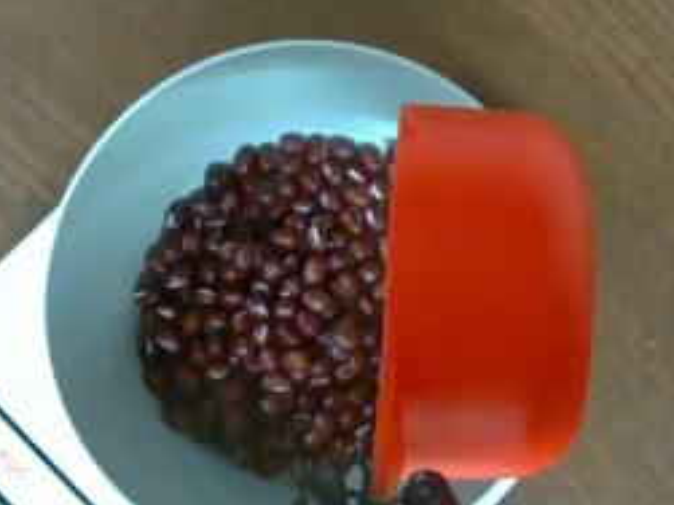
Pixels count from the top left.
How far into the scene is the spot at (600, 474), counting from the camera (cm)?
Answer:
28 centimeters.
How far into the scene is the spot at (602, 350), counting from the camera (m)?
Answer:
0.28 meters.
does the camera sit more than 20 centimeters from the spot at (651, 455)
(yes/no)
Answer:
Yes.
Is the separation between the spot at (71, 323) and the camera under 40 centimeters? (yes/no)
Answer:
Yes.
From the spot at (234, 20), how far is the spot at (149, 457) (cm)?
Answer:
15 centimeters.
